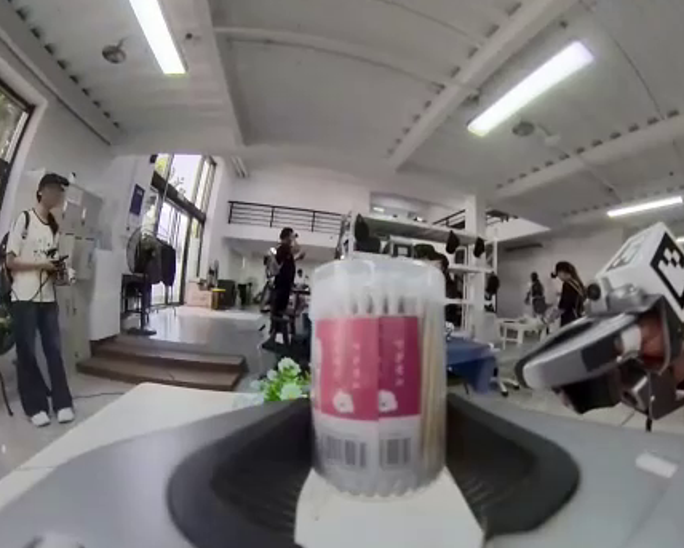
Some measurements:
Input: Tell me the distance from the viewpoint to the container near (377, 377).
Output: 0.07 metres
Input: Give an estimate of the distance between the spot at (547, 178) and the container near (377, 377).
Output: 3.85 metres
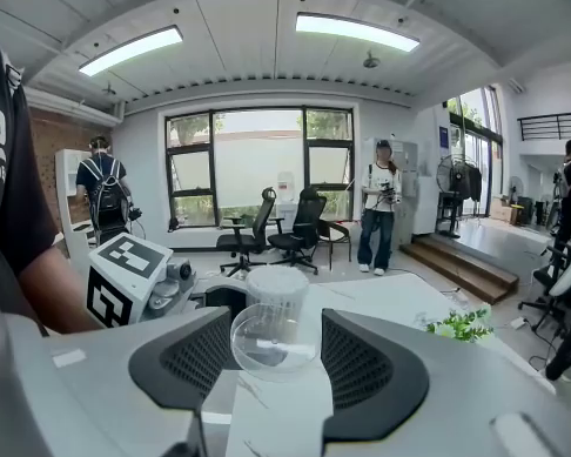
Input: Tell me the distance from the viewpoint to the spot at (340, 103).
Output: 2.73 metres
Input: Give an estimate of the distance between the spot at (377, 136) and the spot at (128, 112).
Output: 4.63 metres
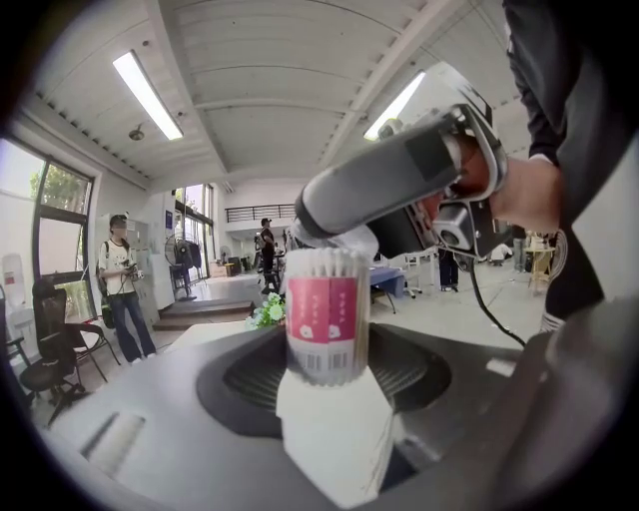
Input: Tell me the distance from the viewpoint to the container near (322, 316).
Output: 0.08 metres
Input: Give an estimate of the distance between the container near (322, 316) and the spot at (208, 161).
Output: 3.47 metres
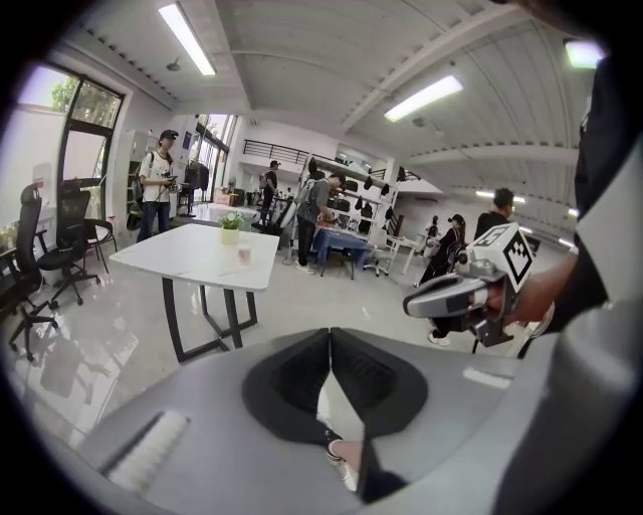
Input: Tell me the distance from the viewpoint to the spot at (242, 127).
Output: 5.29 metres
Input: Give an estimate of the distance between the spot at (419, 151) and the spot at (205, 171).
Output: 5.94 metres
